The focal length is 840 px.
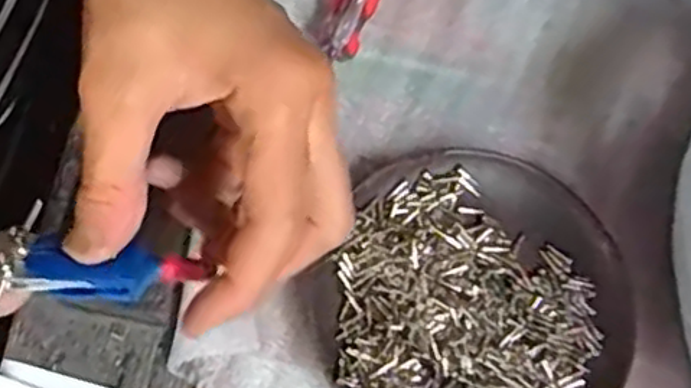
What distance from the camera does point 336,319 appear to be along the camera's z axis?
309 mm

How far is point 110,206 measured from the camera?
0.24 meters

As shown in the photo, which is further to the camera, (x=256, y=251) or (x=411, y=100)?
(x=411, y=100)

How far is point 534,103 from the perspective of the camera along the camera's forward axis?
1.161 feet

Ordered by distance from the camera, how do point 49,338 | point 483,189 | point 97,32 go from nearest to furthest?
point 97,32, point 49,338, point 483,189

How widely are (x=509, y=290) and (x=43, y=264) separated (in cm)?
17.3

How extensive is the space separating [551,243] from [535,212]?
0.01 m

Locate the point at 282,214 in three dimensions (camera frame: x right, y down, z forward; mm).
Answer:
(-18, 6, 238)

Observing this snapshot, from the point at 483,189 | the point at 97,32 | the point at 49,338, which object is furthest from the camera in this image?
the point at 483,189

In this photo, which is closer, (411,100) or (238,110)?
(238,110)

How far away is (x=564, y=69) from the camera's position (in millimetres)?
359

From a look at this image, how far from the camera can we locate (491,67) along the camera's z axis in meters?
0.36

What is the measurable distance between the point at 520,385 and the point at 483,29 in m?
0.15

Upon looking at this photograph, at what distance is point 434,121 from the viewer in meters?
0.35

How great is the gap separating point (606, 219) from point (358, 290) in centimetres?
10.0

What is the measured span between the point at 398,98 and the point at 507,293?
0.09 m

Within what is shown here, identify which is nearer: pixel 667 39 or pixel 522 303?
pixel 522 303

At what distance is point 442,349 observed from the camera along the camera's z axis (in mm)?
313

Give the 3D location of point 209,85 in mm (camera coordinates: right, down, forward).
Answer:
(-40, -31, 242)

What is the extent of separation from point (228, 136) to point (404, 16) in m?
0.12

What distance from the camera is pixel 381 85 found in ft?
1.17

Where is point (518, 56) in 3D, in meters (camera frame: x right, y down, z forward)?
(0.072, -0.057, 0.362)

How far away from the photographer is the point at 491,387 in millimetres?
310
